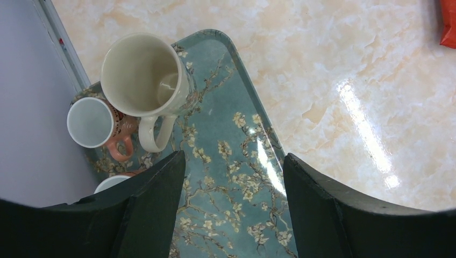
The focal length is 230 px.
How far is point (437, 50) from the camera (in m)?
0.366
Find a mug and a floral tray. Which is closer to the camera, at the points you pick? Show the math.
Mug: at (148, 81), depth: about 34.7 cm
Floral tray: at (233, 222), depth: about 38.7 cm
Compare the depths: 34.7 < 38.7
Closer to the camera: mug
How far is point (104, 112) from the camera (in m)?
0.330
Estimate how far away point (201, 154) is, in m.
0.389
